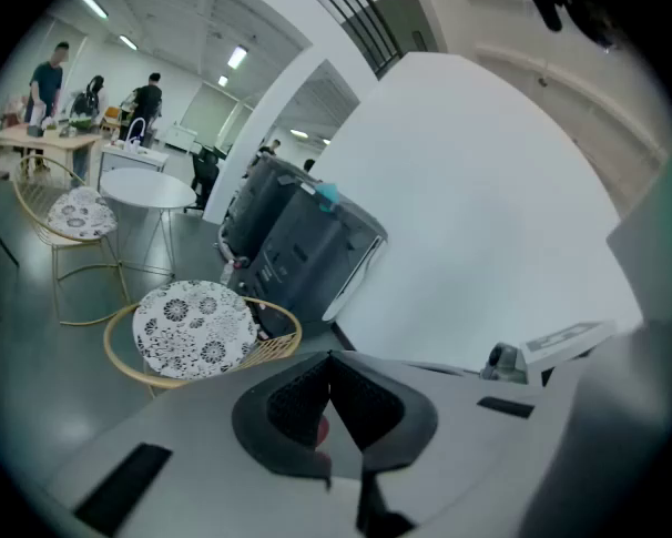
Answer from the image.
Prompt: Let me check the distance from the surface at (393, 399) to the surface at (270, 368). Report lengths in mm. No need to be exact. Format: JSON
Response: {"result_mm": 62}

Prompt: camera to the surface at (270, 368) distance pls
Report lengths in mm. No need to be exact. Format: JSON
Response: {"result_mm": 78}

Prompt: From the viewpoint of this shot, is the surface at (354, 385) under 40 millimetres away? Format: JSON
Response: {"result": false}

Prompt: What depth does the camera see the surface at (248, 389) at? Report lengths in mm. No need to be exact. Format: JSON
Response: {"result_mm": 55}

